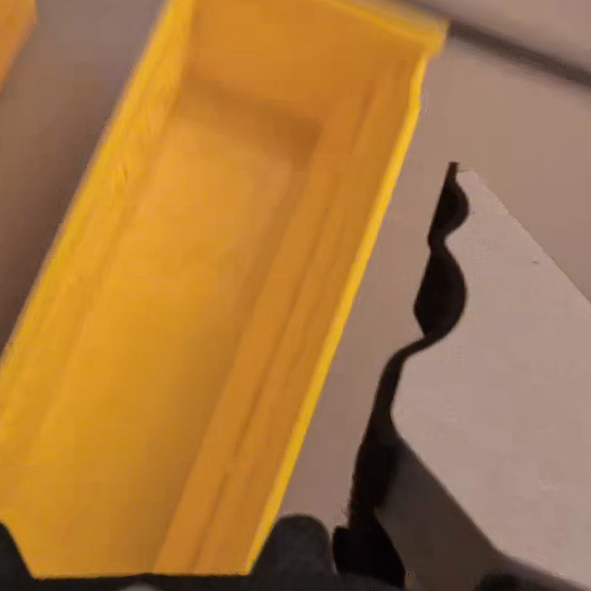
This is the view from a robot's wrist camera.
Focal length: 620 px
- I'd like to know how much farther point 78,493 is than point 544,483 from where the camera is.
- 0.224 metres
- How much distance separates the camera from point 87,327?
- 0.304 metres
- Roughly how far is point 78,493 from point 495,312 in the actual scene?
- 0.261 metres
- How far into the scene is point 508,145, counting from the camera?
- 0.373 metres
- Which is nearer to the camera, would you say: point 495,312 or point 47,562?
- point 495,312
- Report the depth value at point 415,561.
- 0.080 metres
- Not the pixel distance, the real one: how far is point 544,483 from point 47,562?
- 0.284 metres
